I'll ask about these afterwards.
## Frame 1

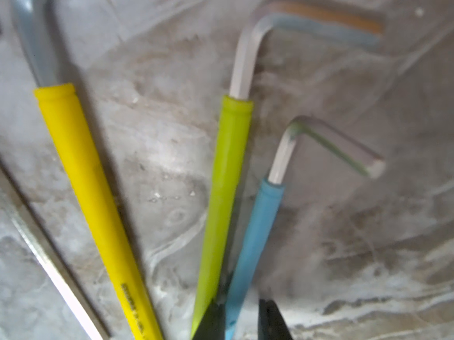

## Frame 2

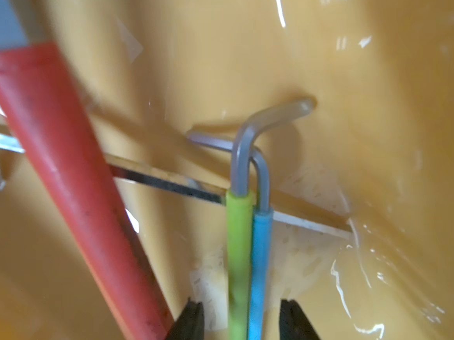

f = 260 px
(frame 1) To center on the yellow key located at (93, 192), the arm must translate left.
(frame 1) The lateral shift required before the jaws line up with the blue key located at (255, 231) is 0.3 centimetres to the right.
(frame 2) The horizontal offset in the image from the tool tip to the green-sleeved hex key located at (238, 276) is 0.2 centimetres to the left.
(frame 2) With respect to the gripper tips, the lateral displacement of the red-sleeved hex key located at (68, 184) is 4.1 centimetres to the left.
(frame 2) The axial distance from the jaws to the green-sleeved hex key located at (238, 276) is 0.6 centimetres.
